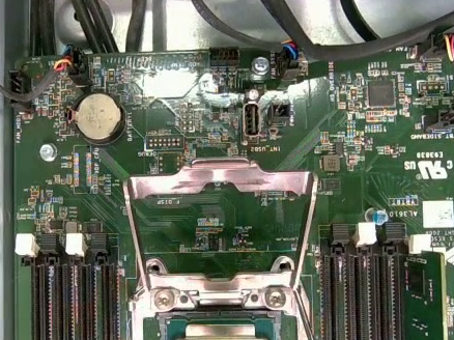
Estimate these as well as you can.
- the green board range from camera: 7 inches.
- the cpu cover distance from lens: 7 inches.
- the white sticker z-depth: 7 inches.
